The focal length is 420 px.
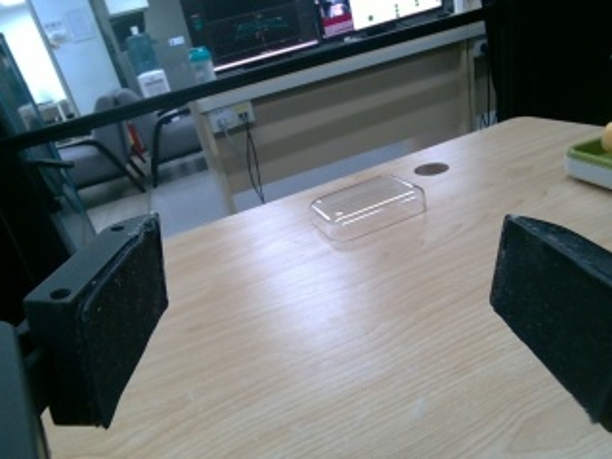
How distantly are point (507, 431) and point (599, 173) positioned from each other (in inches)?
13.51

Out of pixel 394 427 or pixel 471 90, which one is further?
pixel 471 90

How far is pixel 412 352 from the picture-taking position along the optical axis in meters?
0.323

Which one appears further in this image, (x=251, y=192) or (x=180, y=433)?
(x=251, y=192)

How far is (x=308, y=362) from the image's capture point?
0.339m

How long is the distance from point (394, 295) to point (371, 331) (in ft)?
0.169

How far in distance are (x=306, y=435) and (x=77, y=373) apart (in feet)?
0.801

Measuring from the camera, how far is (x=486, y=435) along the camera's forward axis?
9.88 inches

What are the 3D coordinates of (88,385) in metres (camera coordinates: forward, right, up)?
(0.067, -0.036, -0.026)

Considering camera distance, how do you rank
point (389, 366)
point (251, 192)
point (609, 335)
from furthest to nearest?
point (251, 192), point (389, 366), point (609, 335)

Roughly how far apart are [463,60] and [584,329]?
1.603 meters

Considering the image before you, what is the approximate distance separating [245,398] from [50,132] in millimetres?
944

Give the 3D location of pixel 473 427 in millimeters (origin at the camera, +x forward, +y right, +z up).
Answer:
(258, 102, -121)

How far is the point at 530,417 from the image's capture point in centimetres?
25.5

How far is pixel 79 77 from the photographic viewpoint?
3690 millimetres

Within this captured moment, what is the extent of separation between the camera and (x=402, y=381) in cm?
30.1

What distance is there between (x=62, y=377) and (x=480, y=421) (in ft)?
0.857

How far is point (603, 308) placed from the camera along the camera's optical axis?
0.244 feet

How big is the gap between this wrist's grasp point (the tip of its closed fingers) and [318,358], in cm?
25.2

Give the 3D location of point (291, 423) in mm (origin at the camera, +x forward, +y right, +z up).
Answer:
(289, -10, -136)

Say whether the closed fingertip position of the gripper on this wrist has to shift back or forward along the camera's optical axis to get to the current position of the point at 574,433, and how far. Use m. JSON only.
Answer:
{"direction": "forward", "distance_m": 0.129}

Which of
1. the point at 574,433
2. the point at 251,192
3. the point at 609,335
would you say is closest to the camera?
the point at 609,335

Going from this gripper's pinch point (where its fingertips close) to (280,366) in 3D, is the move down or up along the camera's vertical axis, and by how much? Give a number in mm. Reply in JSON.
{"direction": "down", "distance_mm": 111}

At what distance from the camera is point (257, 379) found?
33.4 centimetres

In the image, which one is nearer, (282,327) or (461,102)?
(282,327)

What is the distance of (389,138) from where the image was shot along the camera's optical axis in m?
1.550

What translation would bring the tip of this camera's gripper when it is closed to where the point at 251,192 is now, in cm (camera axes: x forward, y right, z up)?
(131.5, -19.4, 13.1)
